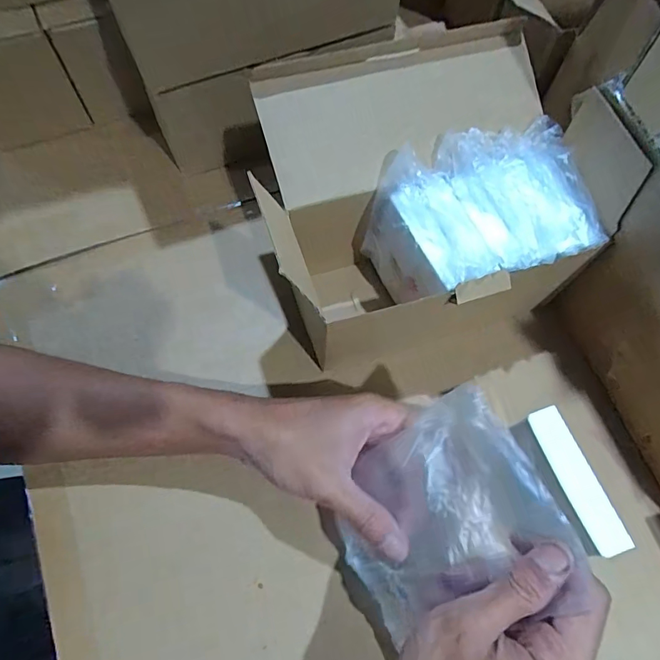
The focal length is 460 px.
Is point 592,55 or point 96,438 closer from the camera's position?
point 96,438

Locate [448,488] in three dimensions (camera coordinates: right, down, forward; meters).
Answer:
(0.068, 0.091, 0.259)

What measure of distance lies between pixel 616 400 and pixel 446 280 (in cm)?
18.0

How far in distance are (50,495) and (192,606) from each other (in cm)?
12.9

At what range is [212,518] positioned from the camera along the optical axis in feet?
1.063

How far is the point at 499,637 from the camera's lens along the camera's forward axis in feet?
0.703

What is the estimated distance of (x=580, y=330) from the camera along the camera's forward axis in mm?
365

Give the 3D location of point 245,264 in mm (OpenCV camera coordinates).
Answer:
(-76, -58, 411)

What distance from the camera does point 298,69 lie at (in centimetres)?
31.8

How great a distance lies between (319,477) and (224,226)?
263mm

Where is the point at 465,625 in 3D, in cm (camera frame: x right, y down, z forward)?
(6.5, 14.2, 21.4)

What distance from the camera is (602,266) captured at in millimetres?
338

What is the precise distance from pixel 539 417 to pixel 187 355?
27.0 cm

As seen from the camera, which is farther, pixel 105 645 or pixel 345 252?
pixel 345 252

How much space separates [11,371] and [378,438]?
0.243 meters

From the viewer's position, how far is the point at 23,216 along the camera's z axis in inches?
16.15

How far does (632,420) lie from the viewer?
1.144 feet

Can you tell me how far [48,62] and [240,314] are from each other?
27.5 centimetres

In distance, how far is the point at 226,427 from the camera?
28.2 cm

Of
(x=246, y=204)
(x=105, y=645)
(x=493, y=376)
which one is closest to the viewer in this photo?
(x=105, y=645)

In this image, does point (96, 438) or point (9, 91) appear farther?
point (9, 91)

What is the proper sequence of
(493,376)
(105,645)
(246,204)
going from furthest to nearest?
(246,204), (493,376), (105,645)

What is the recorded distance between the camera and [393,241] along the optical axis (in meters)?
0.339
